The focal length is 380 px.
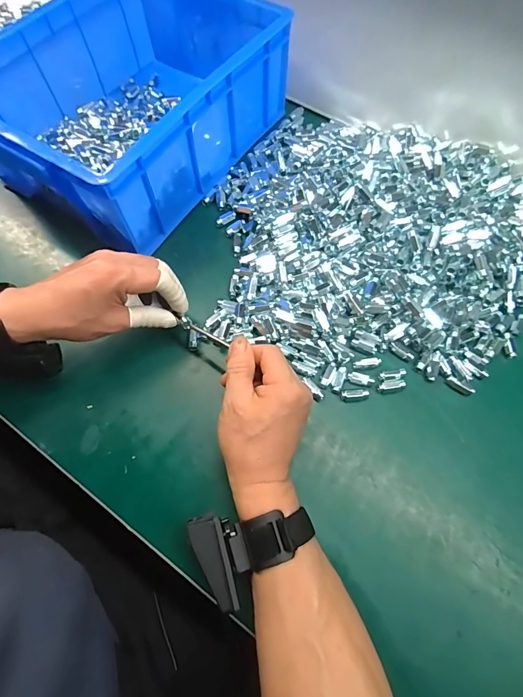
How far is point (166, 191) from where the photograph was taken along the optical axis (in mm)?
440

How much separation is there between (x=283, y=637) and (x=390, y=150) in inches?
20.42

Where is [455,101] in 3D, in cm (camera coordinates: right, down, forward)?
(23.1, -29.4, 44.4)

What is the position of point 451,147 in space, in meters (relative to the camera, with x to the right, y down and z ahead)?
(0.235, -0.249, 0.463)

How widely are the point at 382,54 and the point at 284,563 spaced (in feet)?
1.857

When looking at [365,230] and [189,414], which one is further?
[365,230]

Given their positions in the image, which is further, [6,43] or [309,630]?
[6,43]

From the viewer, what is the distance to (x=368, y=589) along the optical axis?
335mm

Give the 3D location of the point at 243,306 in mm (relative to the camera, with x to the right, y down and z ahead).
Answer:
(-20, -46, 418)

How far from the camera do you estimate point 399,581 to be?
332mm

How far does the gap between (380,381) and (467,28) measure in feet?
1.241

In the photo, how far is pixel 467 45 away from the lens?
0.399 metres

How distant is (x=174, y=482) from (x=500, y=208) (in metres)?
0.456

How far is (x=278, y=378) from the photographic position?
0.320 metres

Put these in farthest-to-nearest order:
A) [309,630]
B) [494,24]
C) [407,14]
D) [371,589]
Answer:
[407,14] > [494,24] > [371,589] > [309,630]

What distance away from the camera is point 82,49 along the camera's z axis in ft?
1.644

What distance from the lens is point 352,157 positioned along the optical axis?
47.4 cm

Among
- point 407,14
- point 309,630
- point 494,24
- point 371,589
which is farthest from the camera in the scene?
point 407,14

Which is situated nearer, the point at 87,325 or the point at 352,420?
the point at 87,325

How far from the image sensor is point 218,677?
1.251 feet

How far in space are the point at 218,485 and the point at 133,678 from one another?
0.228 metres

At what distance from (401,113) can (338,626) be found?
0.566 metres

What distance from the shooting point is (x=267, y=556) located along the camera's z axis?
284mm
